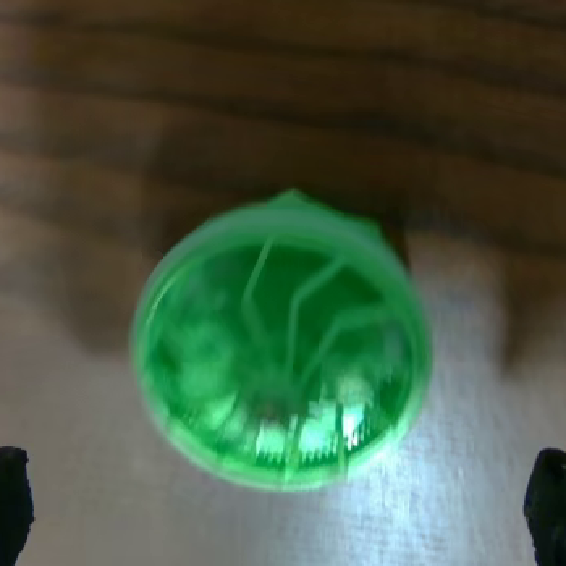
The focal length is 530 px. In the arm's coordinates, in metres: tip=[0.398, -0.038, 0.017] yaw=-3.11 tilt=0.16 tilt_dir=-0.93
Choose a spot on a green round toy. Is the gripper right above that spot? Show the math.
Green round toy: pixel (283, 346)
Going straight down, the gripper lands at: (265, 474)
Error right in the picture ≈ 0.003 m
Error up in the picture ≈ 0.027 m
Picture right, in the arm's axes = (cos(yaw), sin(yaw)) = (cos(-3.11), sin(-3.11)) = (-1.000, -0.032)
Picture up, in the arm's axes = (-sin(yaw), cos(yaw)) = (0.032, -1.000)
Move = error right × picture right + error up × picture up = 0.003 × (-1.000, -0.032) + 0.027 × (0.032, -1.000) = (-0.002, -0.027) m
Target = tip + move = (0.398, -0.038) + (-0.002, -0.027) = (0.396, -0.065) m
Length of the move = √((-0.002)² + (-0.027)²) = 0.027 m
Lined up (within 0.02 m)? 0.027 ≥ 0.02, so no
